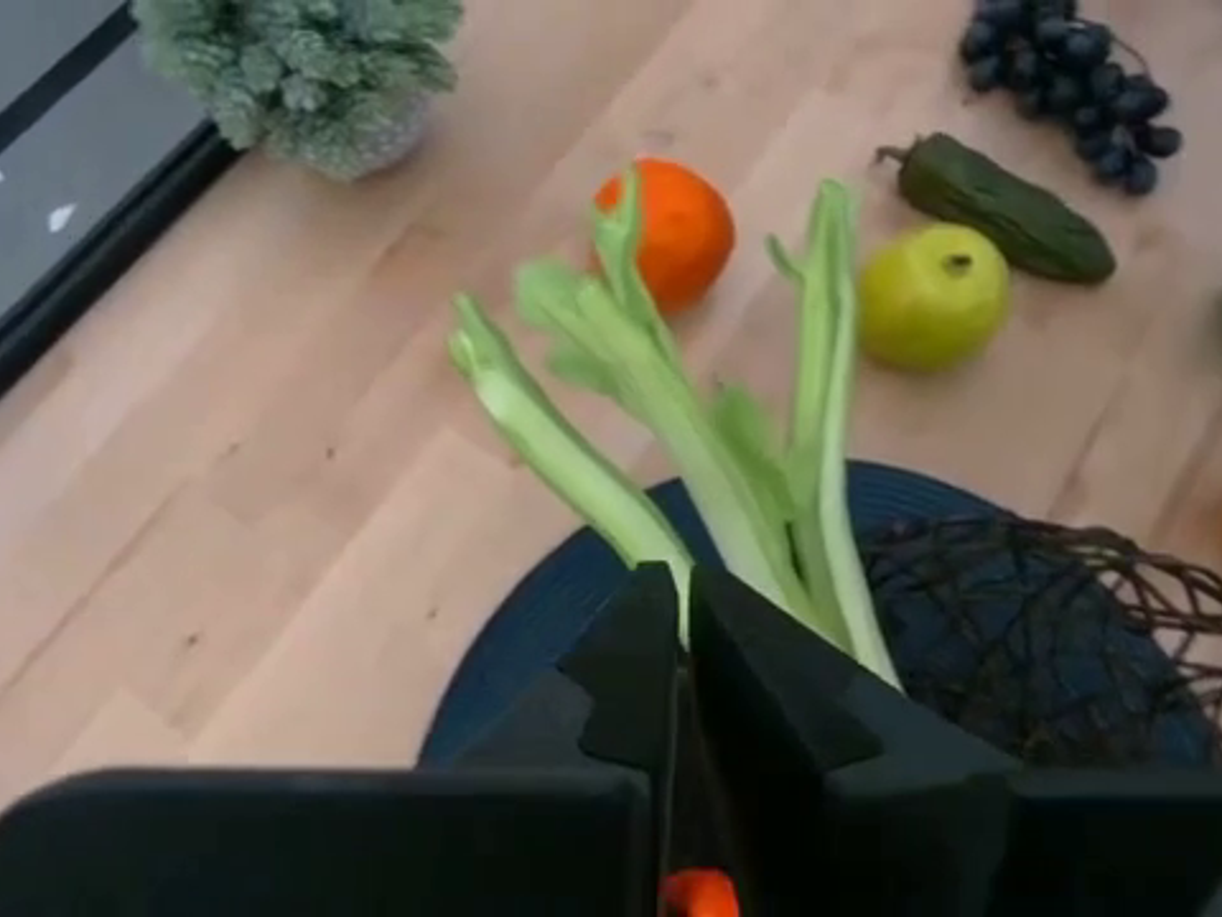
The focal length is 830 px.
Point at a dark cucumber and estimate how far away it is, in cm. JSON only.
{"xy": [955, 182], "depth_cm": 44.6}
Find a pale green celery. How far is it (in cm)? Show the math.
Position in the image: (553, 447)
Edge pixels: (550, 488), (596, 448)
Apparent span = sqrt((596 - 550)**2 + (488 - 448)**2) = 61 px
Physical span ~ 1.9 cm
Depth = focal length * physical span / apparent span = 830 * 1.9 / 61 = 25.9 cm
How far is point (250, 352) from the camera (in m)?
0.448
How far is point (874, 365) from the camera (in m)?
0.444
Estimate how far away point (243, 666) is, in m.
0.397
